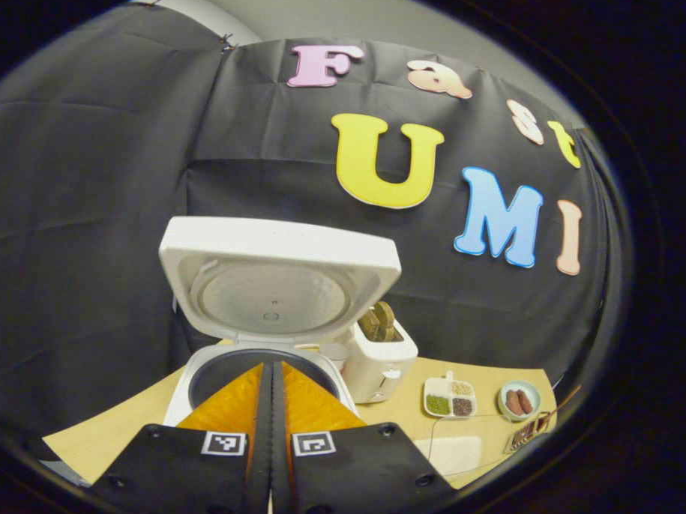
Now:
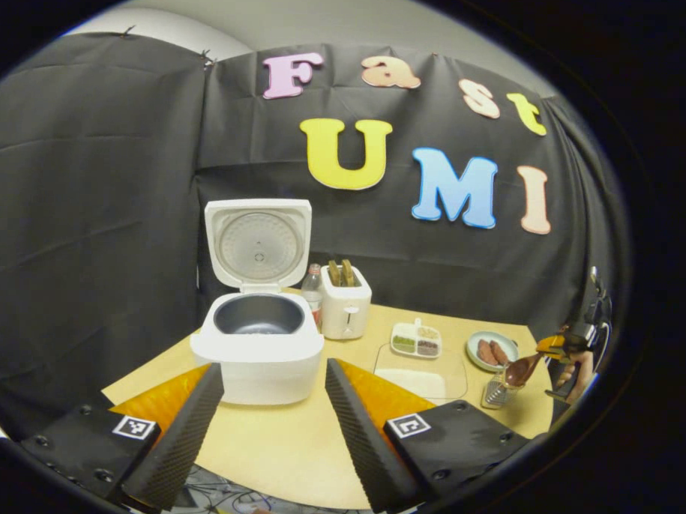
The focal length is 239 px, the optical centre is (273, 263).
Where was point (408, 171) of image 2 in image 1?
[455, 193]
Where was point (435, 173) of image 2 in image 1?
[484, 199]
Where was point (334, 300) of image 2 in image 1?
[370, 360]
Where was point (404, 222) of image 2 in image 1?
[443, 254]
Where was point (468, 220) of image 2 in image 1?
[511, 258]
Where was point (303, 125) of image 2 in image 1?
[335, 119]
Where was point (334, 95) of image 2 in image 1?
[375, 92]
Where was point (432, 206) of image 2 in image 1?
[477, 238]
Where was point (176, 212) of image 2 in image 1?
[155, 212]
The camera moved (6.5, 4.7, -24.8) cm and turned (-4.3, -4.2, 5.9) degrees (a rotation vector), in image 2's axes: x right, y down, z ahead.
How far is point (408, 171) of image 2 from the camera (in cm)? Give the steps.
Match in image 1: (455, 193)
Lens distortion: too large to triangulate
Estimated depth ≈ 73.4 cm
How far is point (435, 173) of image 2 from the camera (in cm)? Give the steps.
Match in image 1: (484, 199)
Lens distortion: too large to triangulate
Estimated depth ≈ 68.6 cm
